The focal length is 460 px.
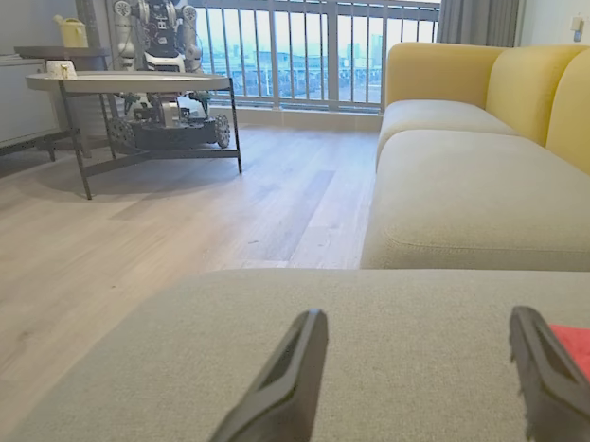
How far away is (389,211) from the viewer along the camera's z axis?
83.9cm

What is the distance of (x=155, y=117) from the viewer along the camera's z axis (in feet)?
10.051

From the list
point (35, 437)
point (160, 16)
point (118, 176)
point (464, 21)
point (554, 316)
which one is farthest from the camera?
point (464, 21)

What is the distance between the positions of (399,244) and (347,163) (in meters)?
2.132

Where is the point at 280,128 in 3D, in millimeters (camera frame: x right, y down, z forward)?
(-89, -741, 3995)

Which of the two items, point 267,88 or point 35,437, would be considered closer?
point 35,437

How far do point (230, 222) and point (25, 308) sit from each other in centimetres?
71.9

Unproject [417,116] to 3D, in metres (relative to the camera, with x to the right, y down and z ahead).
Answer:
(0.511, -0.443, 1.952)

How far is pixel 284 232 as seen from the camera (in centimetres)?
175.1

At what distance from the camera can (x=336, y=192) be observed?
2.223 metres

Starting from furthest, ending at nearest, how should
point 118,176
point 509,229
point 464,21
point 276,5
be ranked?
point 276,5 → point 464,21 → point 118,176 → point 509,229

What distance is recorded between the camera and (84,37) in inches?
122.85

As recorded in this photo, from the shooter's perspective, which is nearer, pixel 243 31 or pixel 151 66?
pixel 151 66

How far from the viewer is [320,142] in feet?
11.141

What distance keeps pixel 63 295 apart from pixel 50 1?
2.570m

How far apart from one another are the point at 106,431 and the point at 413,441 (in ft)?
0.676

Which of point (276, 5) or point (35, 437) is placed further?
point (276, 5)

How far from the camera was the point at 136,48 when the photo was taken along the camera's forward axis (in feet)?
9.811

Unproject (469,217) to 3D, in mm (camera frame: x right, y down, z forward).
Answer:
(288, -11, 743)

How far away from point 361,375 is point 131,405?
0.540 feet

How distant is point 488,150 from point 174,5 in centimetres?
231.4

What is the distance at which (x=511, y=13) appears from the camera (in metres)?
3.354

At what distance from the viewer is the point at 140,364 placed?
40.1 cm
